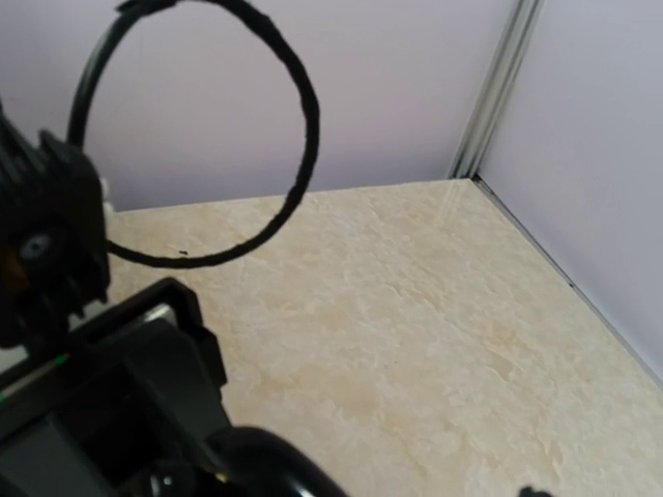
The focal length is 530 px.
depth at the point at (511, 161) (centimeters):
81.8
the point at (368, 321) z distance from camera (centimeters):
56.9
the point at (640, 355) depth from viewpoint (centimeters):
62.3
less depth (the point at (470, 158) vs the point at (449, 437)):
point at (449, 437)
the point at (119, 61) or the point at (501, 74) farther away:
point at (501, 74)
the point at (119, 61) ↔ the point at (511, 161) distance (centimeters):
59.6
estimated 3D distance, the point at (368, 321) to the point at (449, 437) (centimeters):
15.3
